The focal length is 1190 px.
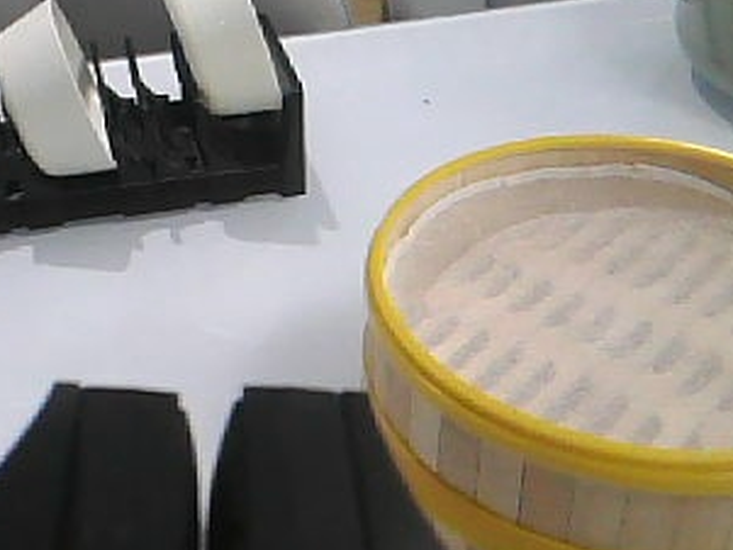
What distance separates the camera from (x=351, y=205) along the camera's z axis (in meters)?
0.778

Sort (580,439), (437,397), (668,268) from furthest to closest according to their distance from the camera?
(668,268) → (437,397) → (580,439)

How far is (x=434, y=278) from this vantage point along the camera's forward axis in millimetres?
563

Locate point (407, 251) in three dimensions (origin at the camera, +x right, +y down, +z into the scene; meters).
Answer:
(0.018, -0.011, 0.548)

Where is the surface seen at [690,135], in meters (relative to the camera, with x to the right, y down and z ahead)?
(0.219, -0.097, 0.854)

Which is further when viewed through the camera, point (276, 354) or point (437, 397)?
point (276, 354)

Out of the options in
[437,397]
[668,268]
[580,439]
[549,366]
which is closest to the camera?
[580,439]

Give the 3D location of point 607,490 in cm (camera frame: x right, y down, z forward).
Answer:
(8.3, 7.5, 43.9)

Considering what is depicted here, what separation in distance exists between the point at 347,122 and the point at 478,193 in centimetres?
29.9

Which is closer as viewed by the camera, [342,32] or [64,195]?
[64,195]

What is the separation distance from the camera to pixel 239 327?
2.226 ft

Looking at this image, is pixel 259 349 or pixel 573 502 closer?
pixel 573 502

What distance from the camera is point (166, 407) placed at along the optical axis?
0.108 meters

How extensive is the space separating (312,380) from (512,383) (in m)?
0.162

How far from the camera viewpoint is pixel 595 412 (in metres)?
0.499

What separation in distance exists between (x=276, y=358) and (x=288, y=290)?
6.1 centimetres

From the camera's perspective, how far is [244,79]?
2.413 feet

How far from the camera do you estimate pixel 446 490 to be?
487 mm

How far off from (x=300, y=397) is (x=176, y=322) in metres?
0.579

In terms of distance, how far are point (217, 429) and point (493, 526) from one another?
0.186 m

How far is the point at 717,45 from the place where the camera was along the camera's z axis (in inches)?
33.59

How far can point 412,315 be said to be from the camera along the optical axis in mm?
537

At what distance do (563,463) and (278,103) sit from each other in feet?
1.251
